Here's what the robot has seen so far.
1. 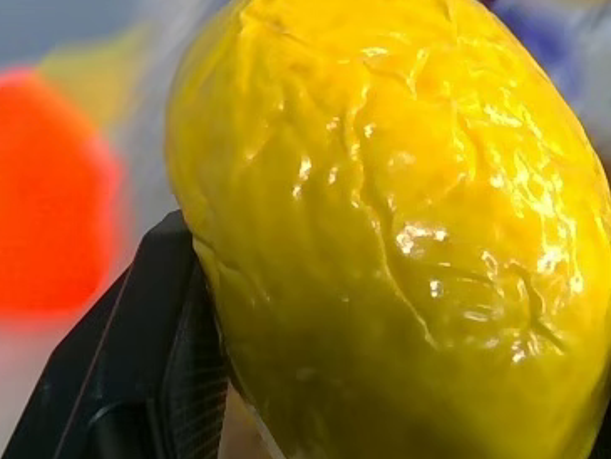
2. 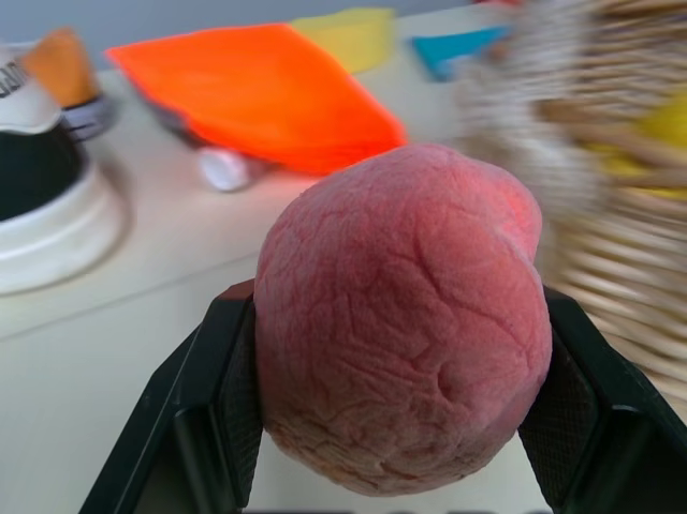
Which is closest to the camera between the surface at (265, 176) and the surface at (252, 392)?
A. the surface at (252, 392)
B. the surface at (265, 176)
A
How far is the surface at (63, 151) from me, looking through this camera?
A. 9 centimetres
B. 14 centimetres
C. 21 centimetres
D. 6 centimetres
C
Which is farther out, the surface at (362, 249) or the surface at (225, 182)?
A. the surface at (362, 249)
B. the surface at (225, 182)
B
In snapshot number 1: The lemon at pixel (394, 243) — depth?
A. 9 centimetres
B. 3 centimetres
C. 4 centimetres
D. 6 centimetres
D
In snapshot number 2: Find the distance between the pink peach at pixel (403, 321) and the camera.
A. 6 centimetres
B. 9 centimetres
A
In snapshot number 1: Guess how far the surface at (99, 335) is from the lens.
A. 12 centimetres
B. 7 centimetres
B
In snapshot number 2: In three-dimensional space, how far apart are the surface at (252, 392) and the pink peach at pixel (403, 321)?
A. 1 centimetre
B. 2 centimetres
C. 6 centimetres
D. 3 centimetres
D
